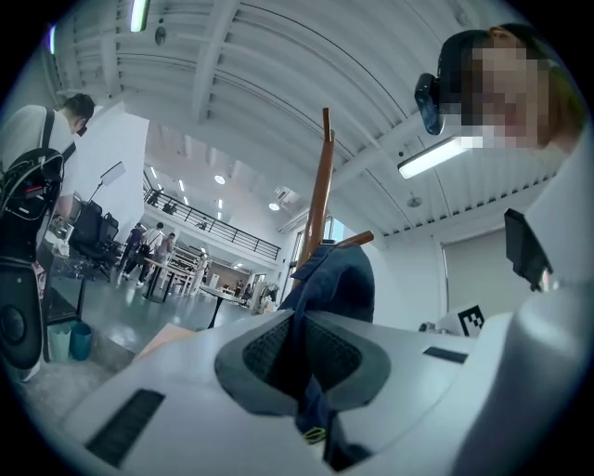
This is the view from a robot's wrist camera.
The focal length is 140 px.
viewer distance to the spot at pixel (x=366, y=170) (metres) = 1.6
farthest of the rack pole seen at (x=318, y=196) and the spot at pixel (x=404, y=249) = spot at pixel (x=404, y=249)
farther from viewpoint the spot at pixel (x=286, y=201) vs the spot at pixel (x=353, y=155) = spot at pixel (x=286, y=201)
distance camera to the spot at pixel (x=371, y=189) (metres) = 1.9
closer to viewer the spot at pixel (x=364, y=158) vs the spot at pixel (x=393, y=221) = spot at pixel (x=364, y=158)
